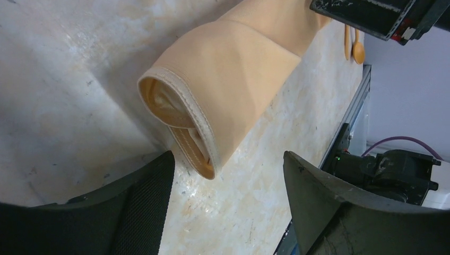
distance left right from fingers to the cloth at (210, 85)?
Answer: 0.4 in left
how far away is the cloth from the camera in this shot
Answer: 4.8 in
